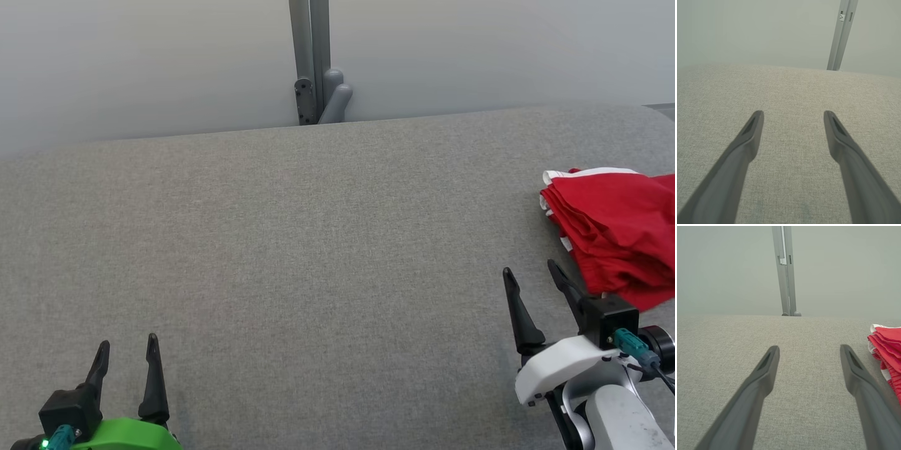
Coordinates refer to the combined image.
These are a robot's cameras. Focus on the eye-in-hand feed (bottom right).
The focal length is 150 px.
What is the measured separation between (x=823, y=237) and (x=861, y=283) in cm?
25.2

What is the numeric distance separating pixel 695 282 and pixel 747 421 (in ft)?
3.08

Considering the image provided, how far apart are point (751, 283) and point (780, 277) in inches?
5.75

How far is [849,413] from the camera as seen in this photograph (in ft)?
0.63

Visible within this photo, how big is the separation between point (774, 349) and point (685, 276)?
0.93m

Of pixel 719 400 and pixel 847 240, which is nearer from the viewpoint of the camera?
pixel 719 400

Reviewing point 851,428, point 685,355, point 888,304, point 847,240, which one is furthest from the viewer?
point 888,304

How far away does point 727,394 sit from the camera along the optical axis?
0.23 meters

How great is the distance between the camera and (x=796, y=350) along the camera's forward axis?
301mm

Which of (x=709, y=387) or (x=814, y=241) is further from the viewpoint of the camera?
(x=814, y=241)

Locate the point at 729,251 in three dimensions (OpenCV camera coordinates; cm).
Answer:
(-25.7, -38.2, 69.8)

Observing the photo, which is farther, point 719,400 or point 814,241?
point 814,241

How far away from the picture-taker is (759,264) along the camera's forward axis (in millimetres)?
702

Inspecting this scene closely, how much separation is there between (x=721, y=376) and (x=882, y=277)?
710 mm

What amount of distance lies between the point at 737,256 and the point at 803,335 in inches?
22.24

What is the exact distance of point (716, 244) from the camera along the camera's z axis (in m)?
0.69

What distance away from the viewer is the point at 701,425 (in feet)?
0.66

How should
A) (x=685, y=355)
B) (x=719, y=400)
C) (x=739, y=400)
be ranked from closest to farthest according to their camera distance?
(x=739, y=400)
(x=719, y=400)
(x=685, y=355)

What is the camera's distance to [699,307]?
0.90 m

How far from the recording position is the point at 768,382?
85 millimetres

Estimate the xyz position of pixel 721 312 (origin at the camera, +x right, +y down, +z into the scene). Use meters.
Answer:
(-0.367, -0.142, 0.880)

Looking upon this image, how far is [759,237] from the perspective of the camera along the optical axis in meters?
0.64

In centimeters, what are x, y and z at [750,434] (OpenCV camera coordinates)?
(-1.6, 4.0, 6.5)
